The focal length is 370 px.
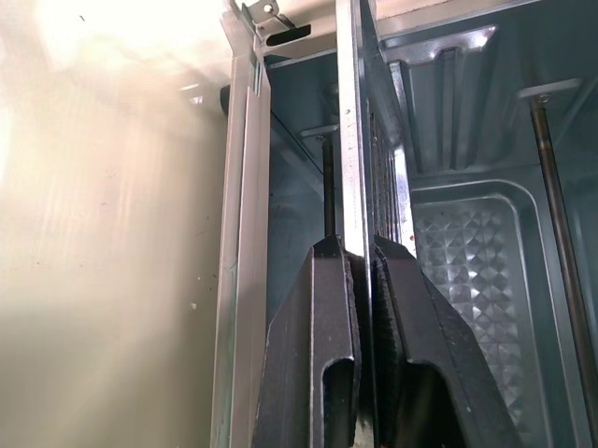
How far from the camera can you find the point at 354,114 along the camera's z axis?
90mm

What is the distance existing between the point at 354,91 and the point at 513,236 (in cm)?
24.7

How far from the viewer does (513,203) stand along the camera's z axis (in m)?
0.28

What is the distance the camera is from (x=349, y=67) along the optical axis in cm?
9.3

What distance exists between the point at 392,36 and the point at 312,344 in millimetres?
148

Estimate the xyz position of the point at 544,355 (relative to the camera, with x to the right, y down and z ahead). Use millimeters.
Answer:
(177, 93, 259)

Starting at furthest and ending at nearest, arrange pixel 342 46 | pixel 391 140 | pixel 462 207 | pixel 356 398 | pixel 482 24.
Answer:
pixel 462 207, pixel 391 140, pixel 482 24, pixel 342 46, pixel 356 398

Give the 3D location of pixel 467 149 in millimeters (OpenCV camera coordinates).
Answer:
(118, -51, 251)

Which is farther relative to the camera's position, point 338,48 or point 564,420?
point 564,420

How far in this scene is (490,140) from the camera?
235mm

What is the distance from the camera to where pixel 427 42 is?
6.47 inches

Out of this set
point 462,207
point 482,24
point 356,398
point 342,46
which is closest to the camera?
point 356,398

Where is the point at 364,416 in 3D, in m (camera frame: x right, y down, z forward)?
(0.013, 0.036, 0.068)

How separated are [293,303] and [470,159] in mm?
237

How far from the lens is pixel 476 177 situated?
27.7 cm

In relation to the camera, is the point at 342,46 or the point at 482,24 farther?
the point at 482,24

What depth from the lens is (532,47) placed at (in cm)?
16.6

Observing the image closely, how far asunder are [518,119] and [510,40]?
5.9 cm

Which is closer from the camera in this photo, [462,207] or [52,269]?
[52,269]

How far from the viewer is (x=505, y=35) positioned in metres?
0.16

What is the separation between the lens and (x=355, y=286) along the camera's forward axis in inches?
2.97

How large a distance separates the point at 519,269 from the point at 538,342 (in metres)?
0.05
